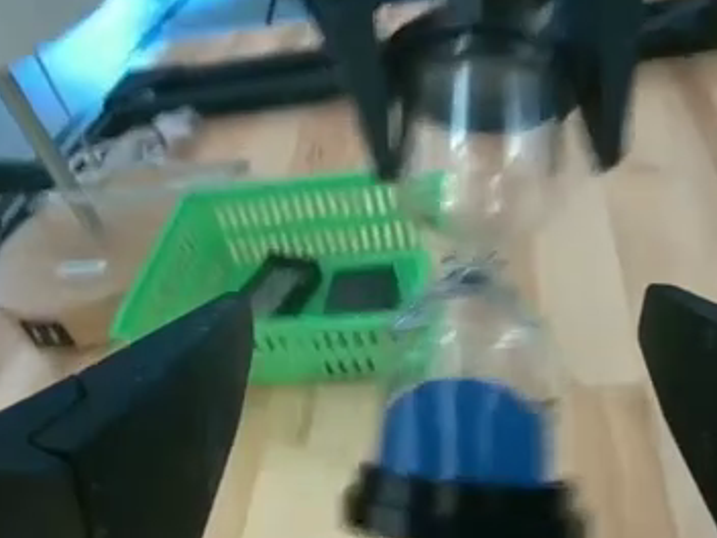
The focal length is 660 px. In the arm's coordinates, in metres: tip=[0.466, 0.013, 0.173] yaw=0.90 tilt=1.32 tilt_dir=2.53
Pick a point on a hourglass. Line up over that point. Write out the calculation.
Hourglass: pixel (461, 490)
Going straight down, the gripper lands at: (468, 369)
Offset right in the image ≈ -0.004 m
Offset up in the image ≈ -0.018 m
Image right, in the arm's axes = (cos(yaw), sin(yaw)) = (cos(0.90), sin(0.90)) = (0.622, 0.783)
Image up, in the arm's axes = (-sin(yaw), cos(yaw)) = (-0.783, 0.622)
Move = offset right × image right + offset up × image up = -0.004 × (0.622, 0.783) + (-0.018) × (-0.783, 0.622) = (0.012, -0.014) m
Target = tip + move = (0.466, 0.013) + (0.012, -0.014) = (0.478, -0.001) m
Distance to move = √(0.012² + (-0.014)²) = 0.018 m
Lined up already (within 0.02 m)? 0.018 < 0.02, so yes
